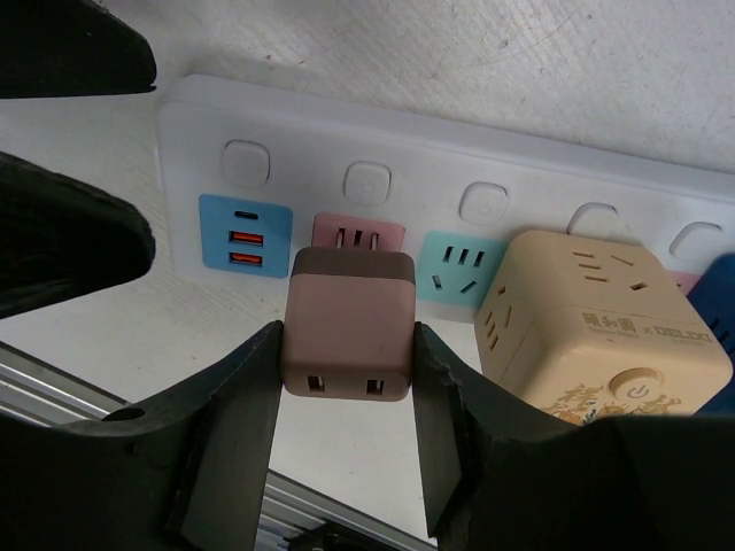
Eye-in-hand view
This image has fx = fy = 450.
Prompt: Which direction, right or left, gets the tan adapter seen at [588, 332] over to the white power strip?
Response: left

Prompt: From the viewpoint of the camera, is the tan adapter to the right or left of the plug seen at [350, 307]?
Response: right

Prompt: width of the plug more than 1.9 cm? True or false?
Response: true

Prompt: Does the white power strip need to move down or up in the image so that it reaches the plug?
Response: down

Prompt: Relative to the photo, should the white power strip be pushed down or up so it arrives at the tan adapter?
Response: down

